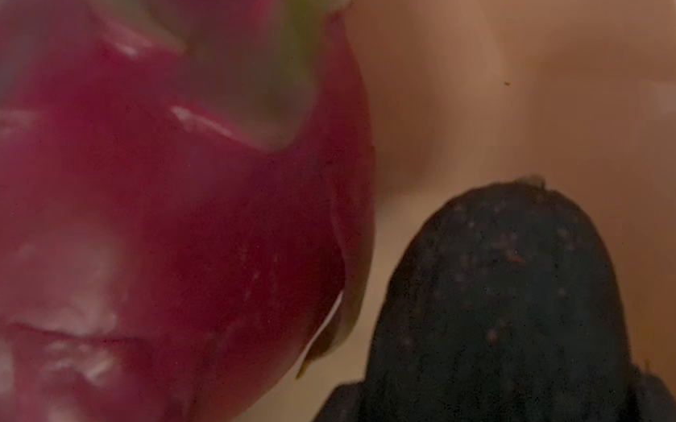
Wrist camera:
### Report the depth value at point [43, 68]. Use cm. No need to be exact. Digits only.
9

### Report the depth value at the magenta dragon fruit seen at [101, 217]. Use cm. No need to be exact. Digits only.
9

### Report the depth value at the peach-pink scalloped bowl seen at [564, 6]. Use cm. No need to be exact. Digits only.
10

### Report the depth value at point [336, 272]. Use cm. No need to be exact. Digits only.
12

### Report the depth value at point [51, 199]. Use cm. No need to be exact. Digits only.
9

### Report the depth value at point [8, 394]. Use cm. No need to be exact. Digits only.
10

